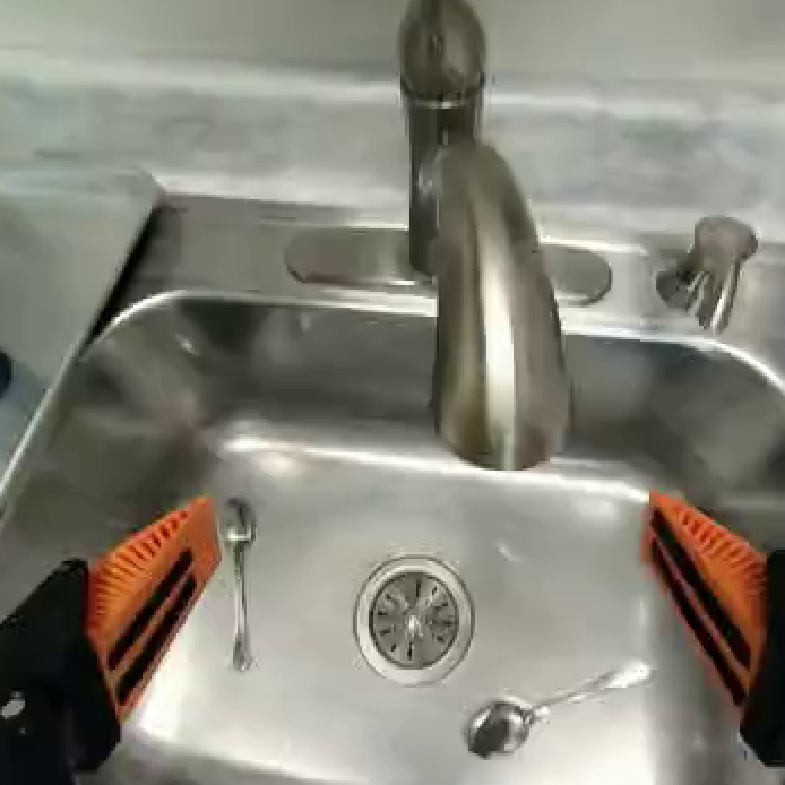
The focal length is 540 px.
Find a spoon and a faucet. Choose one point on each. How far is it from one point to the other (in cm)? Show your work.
Spoon: at (498, 729), depth ~ 47.4 cm
Faucet: at (503, 390), depth ~ 17.7 cm
Difference across the image ~ 30.6 cm
Depth difference = 47.4 - 17.7 = 29.7 cm
Total distance = sqrt(difference across the image**2 + depth difference**2) = sqrt(30.6**2 + 29.7**2) = 42.6 cm
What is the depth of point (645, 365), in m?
0.427
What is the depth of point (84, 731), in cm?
11.4
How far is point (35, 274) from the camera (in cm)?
44.7
